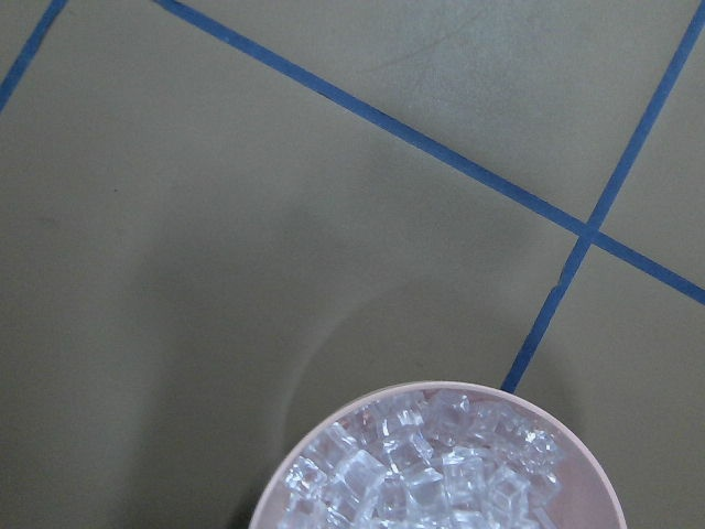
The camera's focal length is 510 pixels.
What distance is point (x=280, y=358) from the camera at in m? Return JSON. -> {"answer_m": 0.354}
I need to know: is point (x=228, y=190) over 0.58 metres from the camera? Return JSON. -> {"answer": false}
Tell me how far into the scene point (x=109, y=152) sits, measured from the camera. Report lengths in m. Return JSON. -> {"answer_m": 0.351}
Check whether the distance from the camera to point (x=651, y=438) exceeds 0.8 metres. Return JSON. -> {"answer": false}
